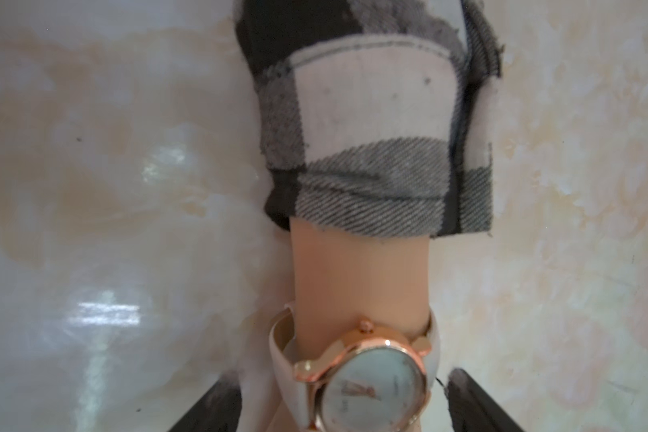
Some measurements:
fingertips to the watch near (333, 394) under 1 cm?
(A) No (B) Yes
A
